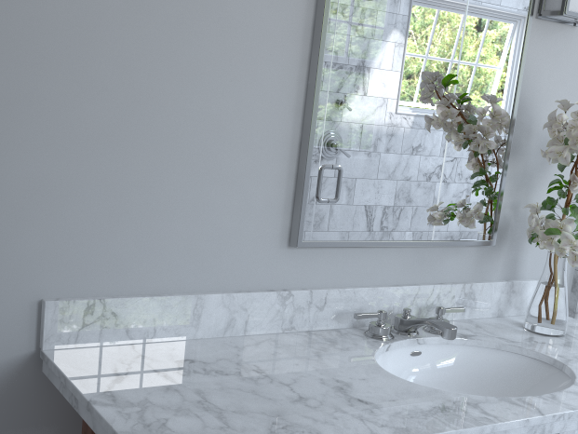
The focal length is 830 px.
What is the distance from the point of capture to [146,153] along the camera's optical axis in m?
1.81

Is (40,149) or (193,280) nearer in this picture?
(40,149)

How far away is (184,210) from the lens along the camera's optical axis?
6.17 ft

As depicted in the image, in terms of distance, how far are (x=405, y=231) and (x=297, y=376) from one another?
2.04 ft

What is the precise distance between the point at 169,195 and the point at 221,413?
1.83 ft

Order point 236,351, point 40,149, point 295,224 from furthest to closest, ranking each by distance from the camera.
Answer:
point 295,224, point 236,351, point 40,149

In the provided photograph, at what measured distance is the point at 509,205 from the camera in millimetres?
2455

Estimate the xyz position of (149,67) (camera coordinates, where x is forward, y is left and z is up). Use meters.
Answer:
(1.77, 0.30, 0.32)

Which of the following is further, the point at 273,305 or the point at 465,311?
the point at 465,311

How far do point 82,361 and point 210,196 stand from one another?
1.57 feet

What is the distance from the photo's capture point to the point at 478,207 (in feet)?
7.71

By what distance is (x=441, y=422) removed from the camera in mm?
1595

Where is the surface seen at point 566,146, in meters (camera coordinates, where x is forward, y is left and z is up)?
(2.18, -0.72, 0.18)

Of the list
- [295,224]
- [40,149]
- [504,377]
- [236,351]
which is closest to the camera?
[40,149]

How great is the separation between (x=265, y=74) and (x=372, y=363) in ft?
2.34

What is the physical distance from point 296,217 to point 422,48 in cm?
54

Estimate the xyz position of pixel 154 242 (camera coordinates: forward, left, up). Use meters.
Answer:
(1.85, 0.30, -0.06)

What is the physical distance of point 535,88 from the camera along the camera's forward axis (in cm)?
242

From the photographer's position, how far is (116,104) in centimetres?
175

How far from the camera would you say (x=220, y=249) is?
1.95 m

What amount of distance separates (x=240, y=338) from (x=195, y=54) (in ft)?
2.21

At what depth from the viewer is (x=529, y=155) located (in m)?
2.46

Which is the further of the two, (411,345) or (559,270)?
(559,270)
